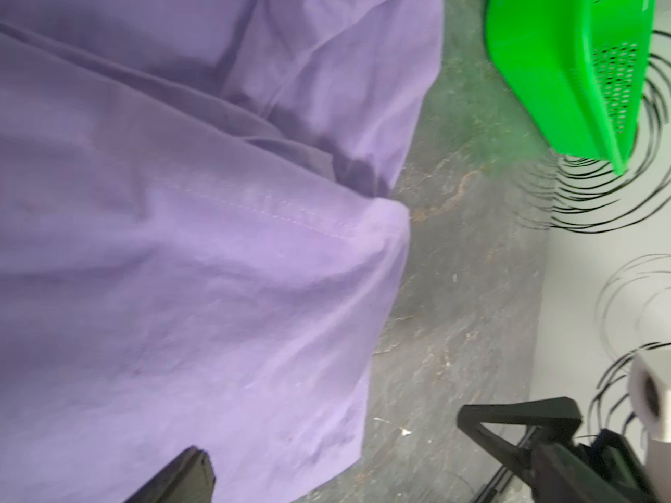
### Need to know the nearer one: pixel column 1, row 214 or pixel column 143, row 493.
pixel column 143, row 493

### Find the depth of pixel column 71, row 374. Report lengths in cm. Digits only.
11.5

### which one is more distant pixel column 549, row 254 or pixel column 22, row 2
pixel column 549, row 254

